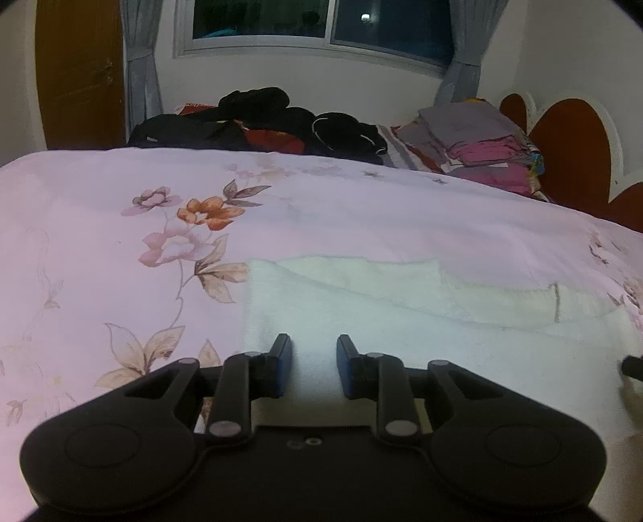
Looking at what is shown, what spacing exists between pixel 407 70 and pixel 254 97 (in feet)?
3.189

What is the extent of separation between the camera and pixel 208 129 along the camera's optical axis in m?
0.876

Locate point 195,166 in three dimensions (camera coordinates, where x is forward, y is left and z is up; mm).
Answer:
(309, 136, 121)

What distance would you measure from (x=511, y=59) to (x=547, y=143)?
2.412 ft

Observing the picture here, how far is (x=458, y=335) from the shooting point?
18.0cm

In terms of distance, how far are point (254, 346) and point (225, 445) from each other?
0.104 m

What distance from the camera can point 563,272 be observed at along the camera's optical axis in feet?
0.853

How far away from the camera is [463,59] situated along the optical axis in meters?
1.257

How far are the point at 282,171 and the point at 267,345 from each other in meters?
0.220

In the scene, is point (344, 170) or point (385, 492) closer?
point (385, 492)

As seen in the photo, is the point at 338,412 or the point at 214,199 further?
the point at 214,199

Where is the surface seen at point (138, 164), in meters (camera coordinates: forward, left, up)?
(0.309, 0.218, 0.134)

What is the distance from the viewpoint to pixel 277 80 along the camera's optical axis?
1444mm

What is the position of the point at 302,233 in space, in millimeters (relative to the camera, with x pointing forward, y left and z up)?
(240, 10, 32)

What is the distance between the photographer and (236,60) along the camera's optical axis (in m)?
1.339

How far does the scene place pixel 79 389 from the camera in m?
0.124

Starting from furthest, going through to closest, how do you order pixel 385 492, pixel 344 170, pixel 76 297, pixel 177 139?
pixel 177 139 > pixel 344 170 > pixel 76 297 > pixel 385 492

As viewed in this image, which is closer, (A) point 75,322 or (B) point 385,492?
(B) point 385,492

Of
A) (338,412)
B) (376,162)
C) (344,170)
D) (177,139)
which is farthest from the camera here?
(376,162)

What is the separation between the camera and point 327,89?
149.1cm

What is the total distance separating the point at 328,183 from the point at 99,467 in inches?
12.01

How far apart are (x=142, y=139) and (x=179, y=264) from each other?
2.790ft

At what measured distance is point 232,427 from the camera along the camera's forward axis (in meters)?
0.061
